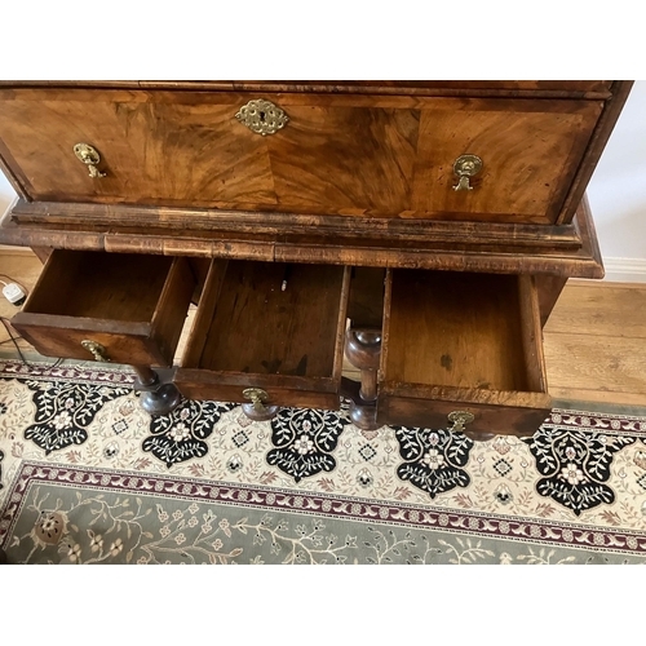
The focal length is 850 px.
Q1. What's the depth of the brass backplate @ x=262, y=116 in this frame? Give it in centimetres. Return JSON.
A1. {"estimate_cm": 127.6}

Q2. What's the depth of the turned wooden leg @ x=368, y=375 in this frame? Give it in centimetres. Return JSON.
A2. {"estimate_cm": 179.8}

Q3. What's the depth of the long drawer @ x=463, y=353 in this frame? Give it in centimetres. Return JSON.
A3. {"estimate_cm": 153.3}

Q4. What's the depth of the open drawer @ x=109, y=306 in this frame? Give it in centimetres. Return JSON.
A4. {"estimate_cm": 164.9}

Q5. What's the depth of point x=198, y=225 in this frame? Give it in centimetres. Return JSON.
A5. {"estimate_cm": 143.5}

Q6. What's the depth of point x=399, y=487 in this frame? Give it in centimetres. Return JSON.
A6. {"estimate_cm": 181.9}

